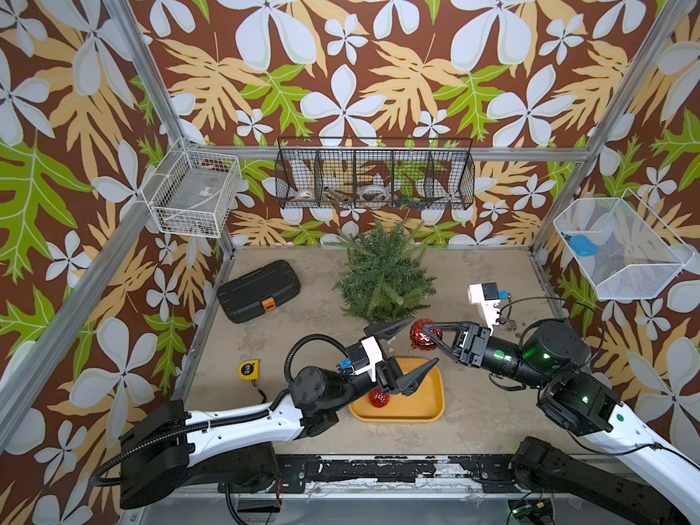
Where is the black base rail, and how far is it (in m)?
(312, 472), 0.762 m
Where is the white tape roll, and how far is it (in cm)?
(374, 190), 100.5 cm
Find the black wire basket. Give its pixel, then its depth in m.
(318, 172), 0.981 m
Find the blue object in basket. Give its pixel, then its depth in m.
(584, 246), 0.870 m
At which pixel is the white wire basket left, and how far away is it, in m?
(190, 194), 0.872 m
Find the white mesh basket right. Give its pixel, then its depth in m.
(636, 257), 0.795 m
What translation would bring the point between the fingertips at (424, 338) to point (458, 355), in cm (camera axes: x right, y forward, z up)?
4.5, -4.5, -1.8
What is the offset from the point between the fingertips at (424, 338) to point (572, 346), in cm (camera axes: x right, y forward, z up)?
18.2, -10.4, 0.9
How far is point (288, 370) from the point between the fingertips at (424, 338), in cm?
22.7
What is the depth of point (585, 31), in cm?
73.9
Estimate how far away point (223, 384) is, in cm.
89.9
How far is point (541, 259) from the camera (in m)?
1.252
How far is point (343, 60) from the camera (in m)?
0.774
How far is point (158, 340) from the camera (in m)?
0.843
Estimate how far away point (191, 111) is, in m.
0.874
